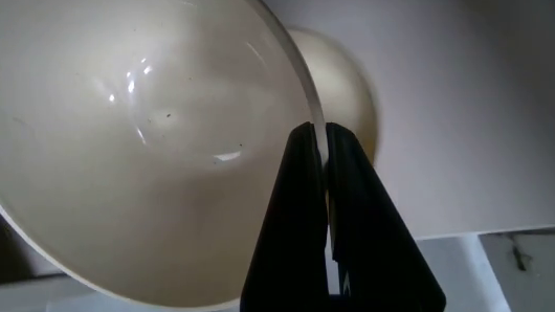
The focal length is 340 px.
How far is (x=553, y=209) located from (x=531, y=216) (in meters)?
0.012

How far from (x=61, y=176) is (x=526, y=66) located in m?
0.276

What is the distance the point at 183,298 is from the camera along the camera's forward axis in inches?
6.13

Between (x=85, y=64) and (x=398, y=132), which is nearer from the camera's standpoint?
(x=85, y=64)

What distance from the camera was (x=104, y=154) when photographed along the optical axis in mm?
184

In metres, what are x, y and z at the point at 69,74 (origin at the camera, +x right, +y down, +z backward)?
(-0.100, -0.039, -0.168)

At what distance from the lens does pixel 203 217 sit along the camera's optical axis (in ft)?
0.597

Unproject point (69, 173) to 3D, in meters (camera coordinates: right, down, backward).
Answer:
(-0.104, 0.008, -0.176)

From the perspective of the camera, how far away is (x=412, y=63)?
227 millimetres

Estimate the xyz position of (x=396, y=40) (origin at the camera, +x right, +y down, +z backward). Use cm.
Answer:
(8.3, -8.1, -23.1)

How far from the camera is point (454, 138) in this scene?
21.4 cm

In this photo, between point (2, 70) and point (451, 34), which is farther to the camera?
point (451, 34)

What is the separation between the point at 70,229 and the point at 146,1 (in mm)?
114

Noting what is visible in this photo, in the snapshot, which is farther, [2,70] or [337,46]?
[337,46]

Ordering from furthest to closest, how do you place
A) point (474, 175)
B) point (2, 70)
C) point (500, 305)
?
1. point (500, 305)
2. point (474, 175)
3. point (2, 70)

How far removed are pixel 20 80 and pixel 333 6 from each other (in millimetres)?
194

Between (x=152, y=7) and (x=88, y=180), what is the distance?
9.3 cm

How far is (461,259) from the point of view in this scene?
1.825ft

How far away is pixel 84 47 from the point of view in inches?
6.46

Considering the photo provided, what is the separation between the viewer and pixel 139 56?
0.567 ft

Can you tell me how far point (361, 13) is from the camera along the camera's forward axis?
239 millimetres

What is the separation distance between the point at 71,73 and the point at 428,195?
0.212 m

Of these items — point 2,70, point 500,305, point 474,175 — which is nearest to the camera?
point 2,70
